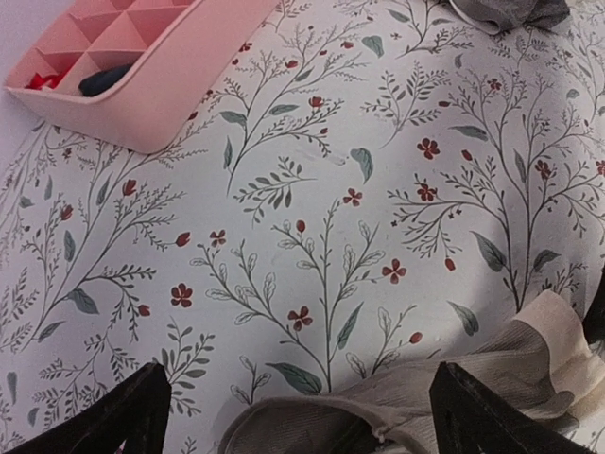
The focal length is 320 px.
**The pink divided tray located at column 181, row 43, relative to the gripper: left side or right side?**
left

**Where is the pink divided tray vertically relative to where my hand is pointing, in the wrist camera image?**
11.9 cm up

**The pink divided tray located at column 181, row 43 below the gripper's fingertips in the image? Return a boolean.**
false

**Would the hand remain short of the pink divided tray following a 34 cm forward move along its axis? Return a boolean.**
false

